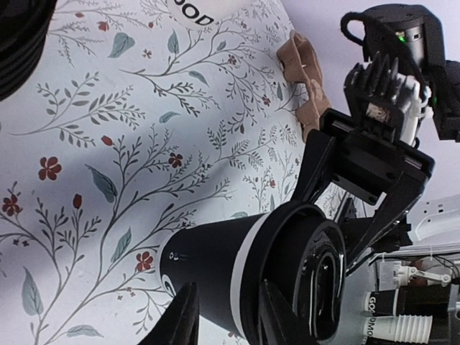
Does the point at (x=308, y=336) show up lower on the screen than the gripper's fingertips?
yes

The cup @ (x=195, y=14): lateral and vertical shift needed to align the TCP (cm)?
left: 3 / up: 14

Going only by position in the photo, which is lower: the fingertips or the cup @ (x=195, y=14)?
the fingertips

